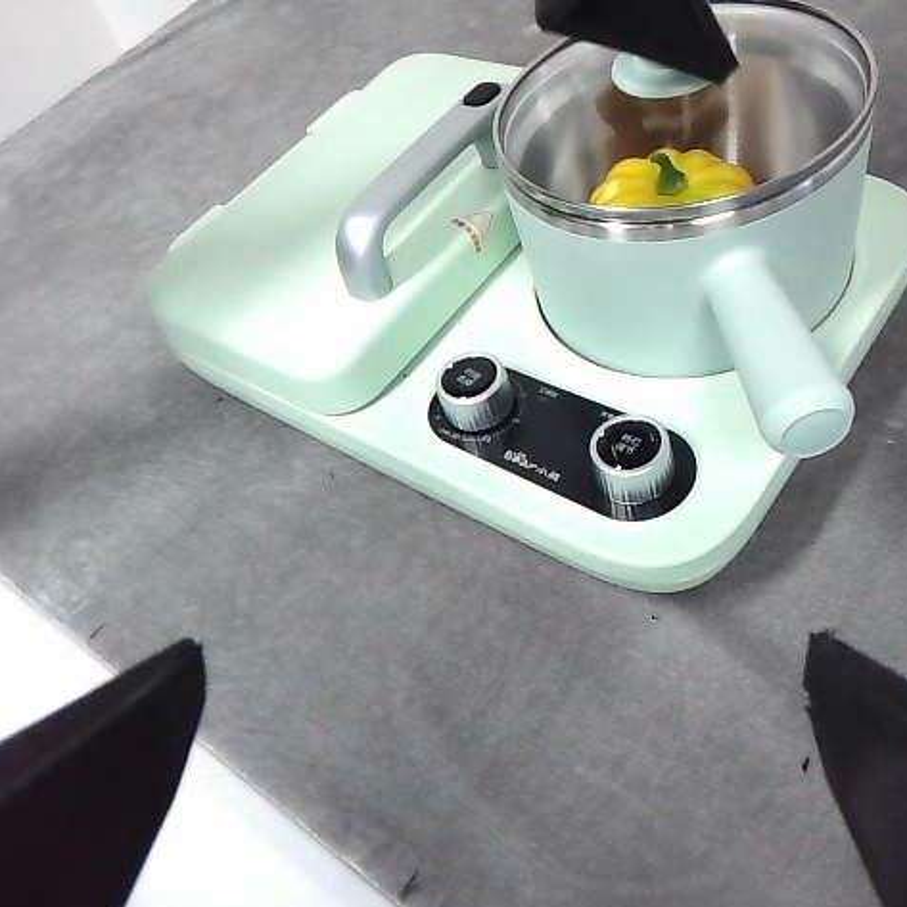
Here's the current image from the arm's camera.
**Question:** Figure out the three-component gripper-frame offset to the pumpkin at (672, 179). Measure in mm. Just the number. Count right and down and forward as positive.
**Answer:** (+74, -48, +299)

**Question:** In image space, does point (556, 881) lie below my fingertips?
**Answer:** yes

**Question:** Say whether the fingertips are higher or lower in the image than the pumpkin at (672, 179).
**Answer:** lower

